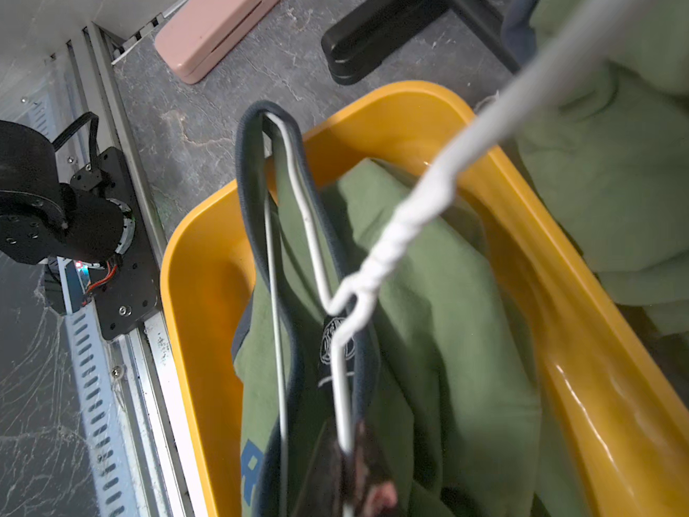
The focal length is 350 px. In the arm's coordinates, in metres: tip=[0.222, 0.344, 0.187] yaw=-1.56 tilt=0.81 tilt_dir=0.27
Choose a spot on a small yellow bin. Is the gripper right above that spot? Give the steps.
Small yellow bin: pixel (665, 495)
Going straight down, the gripper lands at: (357, 436)
Gap right in the picture ≈ 0.129 m
Gap up in the picture ≈ -0.045 m
Picture right, in the arm's axes = (cos(yaw), sin(yaw)) = (cos(-1.56), sin(-1.56)) = (0.011, -1.000)
Picture up, in the arm's axes = (-sin(yaw), cos(yaw)) = (1.000, 0.011)
Move = gap right · picture right + gap up · picture up = 0.129 · (0.011, -1.000) + (-0.045) · (1.000, 0.011) = (-0.044, -0.129) m
New position = tip + move = (0.222, 0.344) + (-0.044, -0.129) = (0.178, 0.215) m
Length of the move = √((-0.044)² + (-0.129)²) = 0.136 m
Lined up (within 0.02 m)? 0.136 ≥ 0.02, so no
